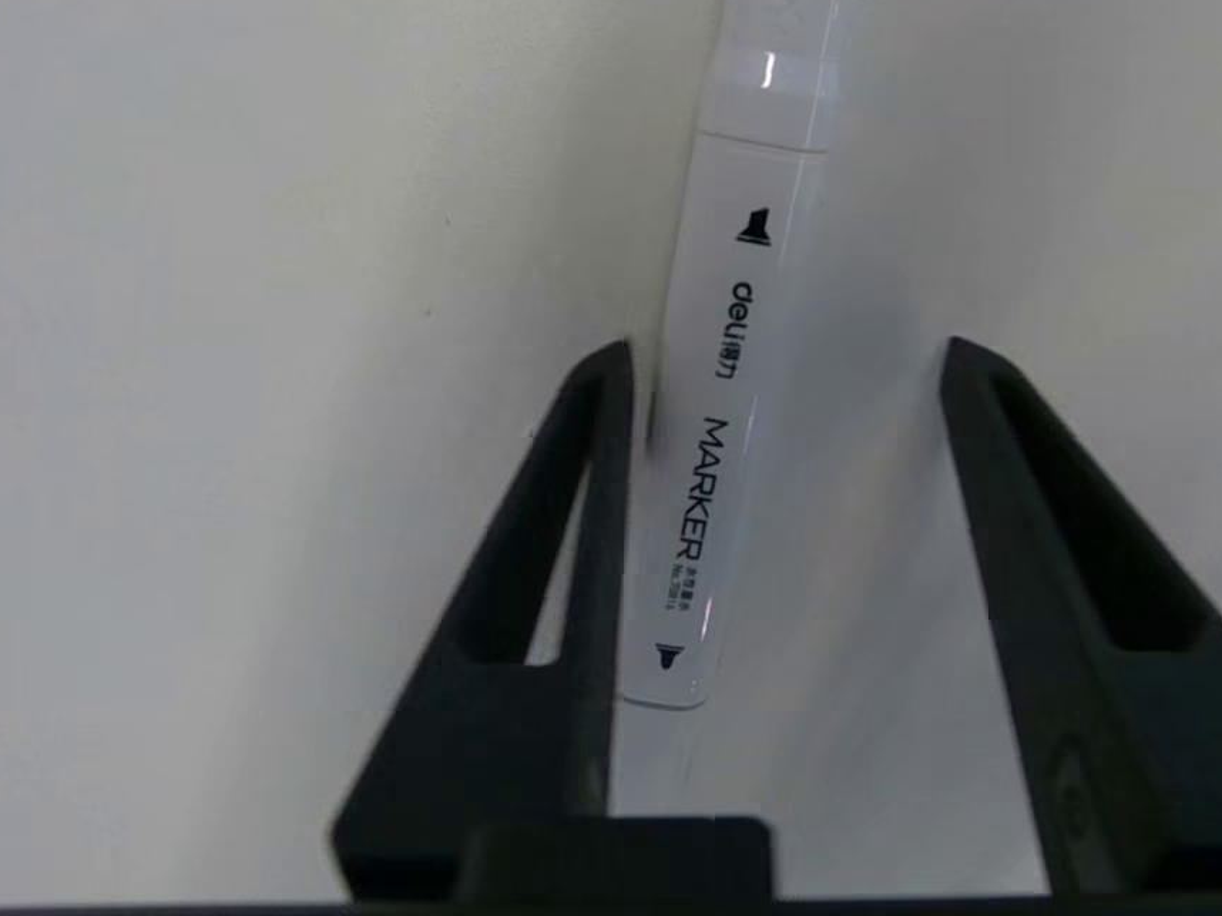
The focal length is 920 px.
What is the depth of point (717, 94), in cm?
10.5
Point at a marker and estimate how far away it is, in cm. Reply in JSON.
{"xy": [768, 87], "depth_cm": 10.5}
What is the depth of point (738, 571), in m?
0.14
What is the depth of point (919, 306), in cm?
12.2
